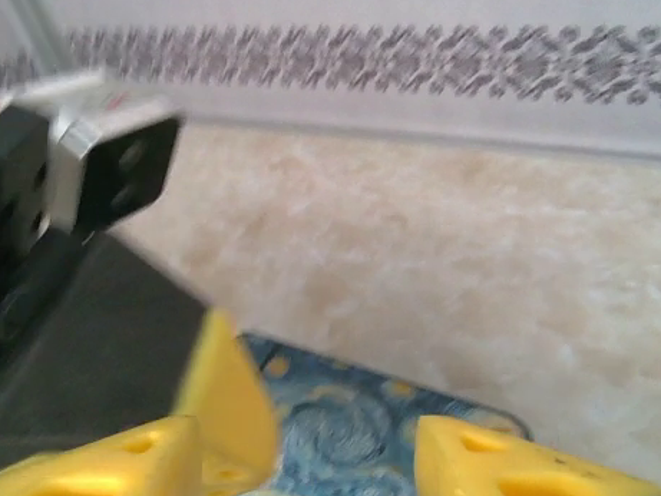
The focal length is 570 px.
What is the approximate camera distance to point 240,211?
0.55 meters

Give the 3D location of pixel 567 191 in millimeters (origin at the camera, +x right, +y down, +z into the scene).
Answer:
(201, -48, 487)

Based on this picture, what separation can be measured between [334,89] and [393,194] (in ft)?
0.56

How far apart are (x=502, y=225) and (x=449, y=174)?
0.09 meters

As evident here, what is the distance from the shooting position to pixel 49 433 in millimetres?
100

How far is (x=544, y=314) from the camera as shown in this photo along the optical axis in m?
0.40

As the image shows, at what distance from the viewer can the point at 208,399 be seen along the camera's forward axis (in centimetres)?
12.0

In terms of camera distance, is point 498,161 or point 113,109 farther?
point 498,161

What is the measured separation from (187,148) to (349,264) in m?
0.30

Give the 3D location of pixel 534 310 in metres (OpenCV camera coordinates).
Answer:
(0.142, 0.044, 0.402)

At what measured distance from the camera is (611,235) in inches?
17.36

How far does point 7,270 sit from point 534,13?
0.48 meters

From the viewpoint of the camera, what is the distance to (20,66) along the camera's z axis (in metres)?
0.74

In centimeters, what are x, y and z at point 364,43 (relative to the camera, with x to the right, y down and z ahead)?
(3.5, -20.9, 57.3)

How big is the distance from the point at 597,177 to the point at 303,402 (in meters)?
0.34

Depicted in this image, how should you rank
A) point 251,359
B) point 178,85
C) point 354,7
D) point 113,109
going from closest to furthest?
point 113,109, point 251,359, point 354,7, point 178,85

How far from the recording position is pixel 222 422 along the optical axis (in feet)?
0.40

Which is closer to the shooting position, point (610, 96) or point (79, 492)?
point (79, 492)

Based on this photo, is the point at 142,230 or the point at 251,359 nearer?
the point at 251,359

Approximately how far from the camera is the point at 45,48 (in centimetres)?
75.4

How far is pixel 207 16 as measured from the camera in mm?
633

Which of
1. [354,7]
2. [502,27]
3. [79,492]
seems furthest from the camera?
[354,7]

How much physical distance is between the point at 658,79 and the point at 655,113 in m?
0.03
